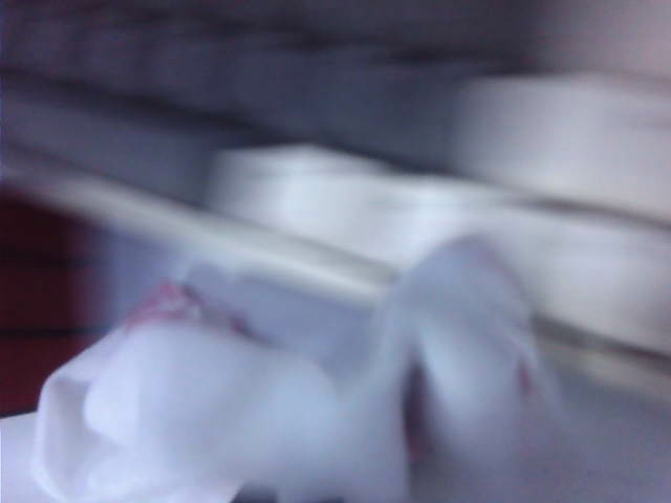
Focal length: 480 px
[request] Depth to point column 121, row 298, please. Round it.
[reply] Roughly 14 cm from the viewpoint.
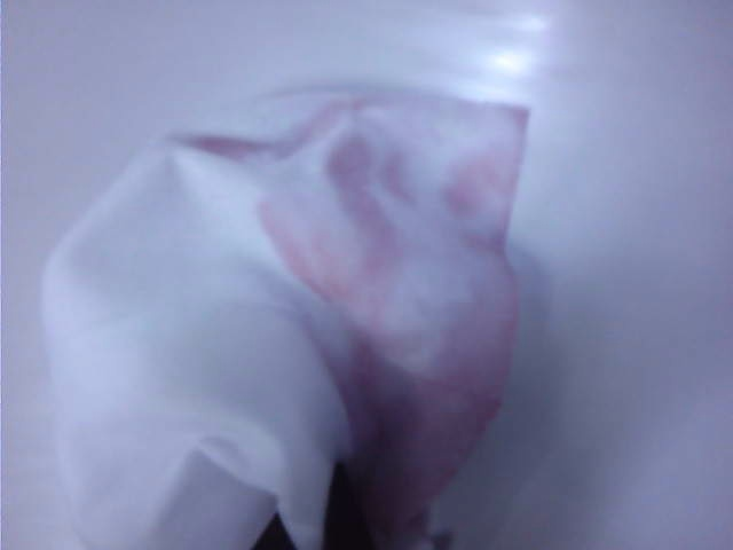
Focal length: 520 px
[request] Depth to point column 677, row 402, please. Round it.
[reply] Roughly 9 cm from the viewpoint.
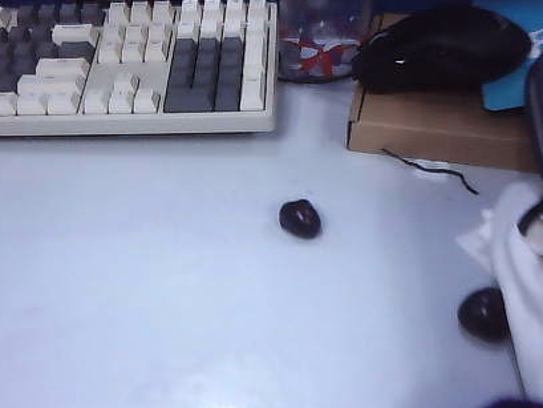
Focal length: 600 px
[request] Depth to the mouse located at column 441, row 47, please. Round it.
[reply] Roughly 44 cm from the viewpoint.
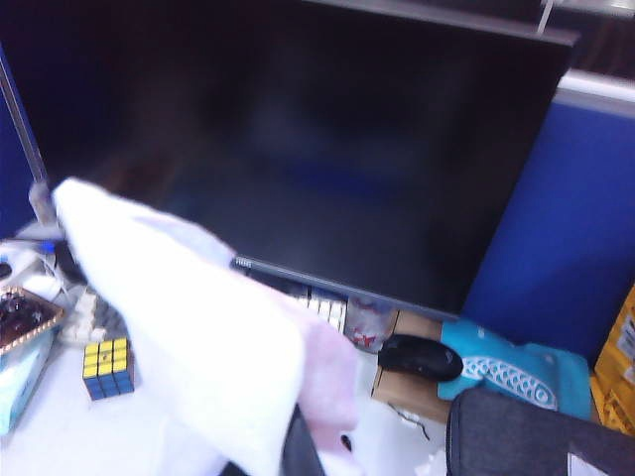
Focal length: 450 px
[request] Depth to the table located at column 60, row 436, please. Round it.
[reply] Roughly 62 cm from the viewpoint.
